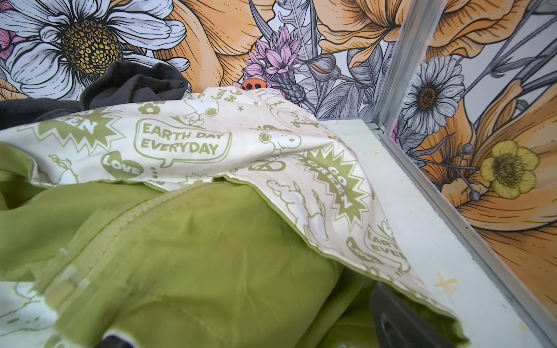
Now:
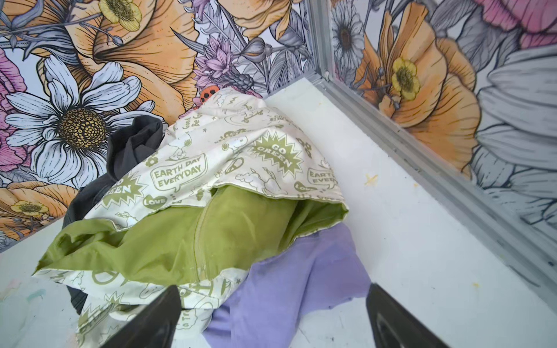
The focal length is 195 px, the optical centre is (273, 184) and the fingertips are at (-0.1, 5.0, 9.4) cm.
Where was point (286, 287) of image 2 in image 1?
out of view
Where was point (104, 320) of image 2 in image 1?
out of view
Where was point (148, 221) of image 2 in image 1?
[93, 190]
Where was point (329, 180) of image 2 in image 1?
[399, 256]
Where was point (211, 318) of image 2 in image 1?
out of view
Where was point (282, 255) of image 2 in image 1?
out of view
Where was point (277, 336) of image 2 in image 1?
out of view
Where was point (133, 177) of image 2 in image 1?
[109, 115]
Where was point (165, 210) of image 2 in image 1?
[131, 185]
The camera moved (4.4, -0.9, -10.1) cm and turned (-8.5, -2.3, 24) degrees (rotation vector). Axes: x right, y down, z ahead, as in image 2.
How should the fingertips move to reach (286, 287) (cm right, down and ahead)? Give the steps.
Same point in image 1: out of view, so can't triangulate
Estimated depth ≈ 19.8 cm
Right of the camera ≈ 1.4 cm
Down from the camera ≈ 9.8 cm
From the fingertips = (right, down, depth) - fingertips = (1.4, 9.8, 19.8) - (-0.1, 5.0, 9.4) = (1.5, 4.8, 10.4) cm
Would closing now pinch that exact spot? no
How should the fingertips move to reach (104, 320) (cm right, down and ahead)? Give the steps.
Same point in image 1: out of view, so can't triangulate
Estimated depth ≈ 23.5 cm
Right of the camera ≈ -20.4 cm
Down from the camera ≈ 15.4 cm
From the fingertips = (right, down, depth) - fingertips = (-20.4, 15.4, 23.5) - (-0.1, 5.0, 9.4) = (-20.3, 10.4, 14.1) cm
Would closing now pinch that exact spot? no
